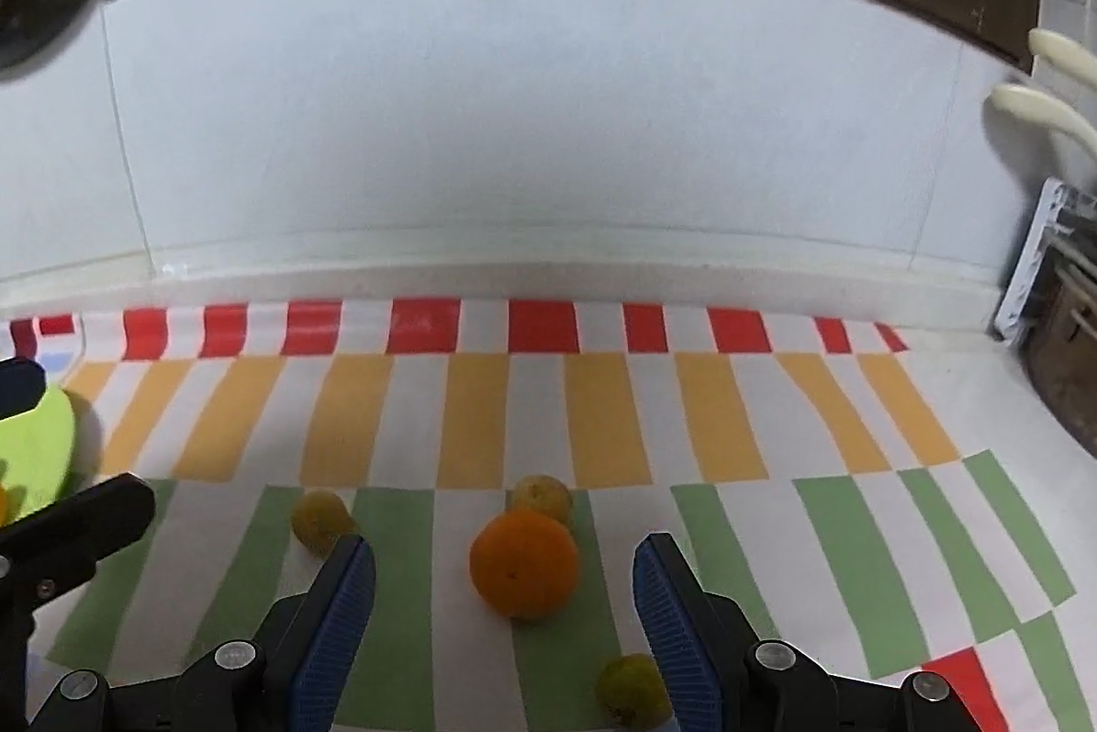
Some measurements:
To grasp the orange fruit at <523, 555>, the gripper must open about 1.6 inches.
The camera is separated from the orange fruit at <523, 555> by 7.5 inches.
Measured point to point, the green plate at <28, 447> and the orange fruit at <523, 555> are 11.9 inches apart.
